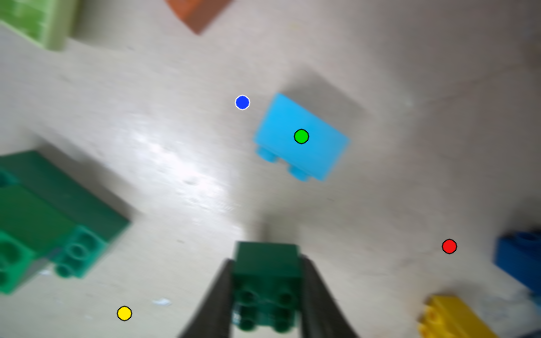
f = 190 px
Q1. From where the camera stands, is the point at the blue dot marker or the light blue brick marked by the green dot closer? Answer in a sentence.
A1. When the point at the blue dot marker and the light blue brick marked by the green dot are compared by distance to the camera, the closer is the light blue brick marked by the green dot.

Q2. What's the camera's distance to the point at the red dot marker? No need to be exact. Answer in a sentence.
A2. In this image, the depth of the point at the red dot marker is roughly 124 mm.

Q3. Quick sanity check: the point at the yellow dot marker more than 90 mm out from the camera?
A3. yep

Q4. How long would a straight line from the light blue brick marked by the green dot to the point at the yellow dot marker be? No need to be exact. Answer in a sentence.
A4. The straight-line distance between the light blue brick marked by the green dot and the point at the yellow dot marker is 175 mm.

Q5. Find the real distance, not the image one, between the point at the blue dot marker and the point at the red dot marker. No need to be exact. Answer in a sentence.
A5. The 3D distance between the point at the blue dot marker and the point at the red dot marker comes to 156 mm.

